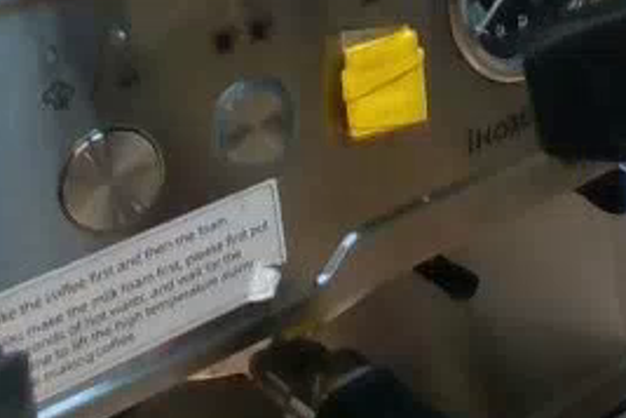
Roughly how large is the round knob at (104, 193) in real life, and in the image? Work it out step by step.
True size ≈ 2.0 cm
Endpoints: (86, 230), (136, 129)
Apparent size = √((136 - 86)² + (230 - 129)²) = 113 px
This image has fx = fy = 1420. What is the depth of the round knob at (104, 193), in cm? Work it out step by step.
Distance from the camera = focal length · true size / apparent size = 1420 · 2.0 / 113 = 25.1 cm
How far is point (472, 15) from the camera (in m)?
0.31
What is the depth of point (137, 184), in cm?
25.7
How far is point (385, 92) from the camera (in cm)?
29.0
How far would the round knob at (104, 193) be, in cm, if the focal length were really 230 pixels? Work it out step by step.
Distance from the camera = focal length · true size / apparent size = 230 · 2.0 / 113 = 4.1 cm
